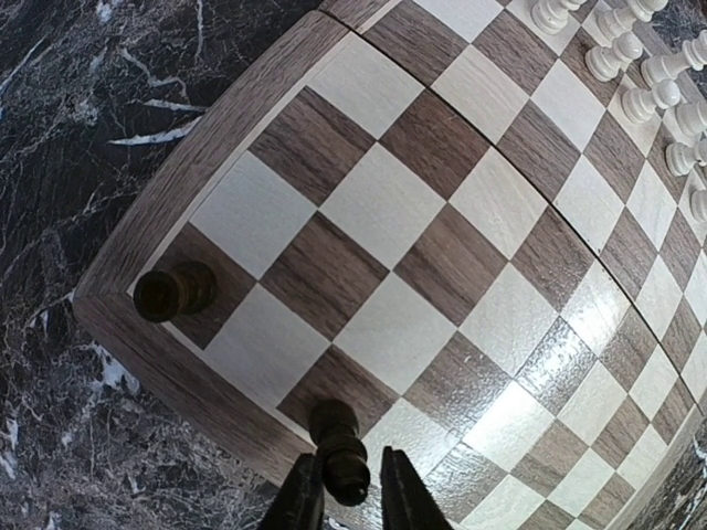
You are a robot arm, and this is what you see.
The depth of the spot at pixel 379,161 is 120 mm.
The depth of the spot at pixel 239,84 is 115 mm.
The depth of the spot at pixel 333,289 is 120 mm.
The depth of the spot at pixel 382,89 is 119 mm.
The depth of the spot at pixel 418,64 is 120 mm.
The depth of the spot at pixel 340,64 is 118 mm.
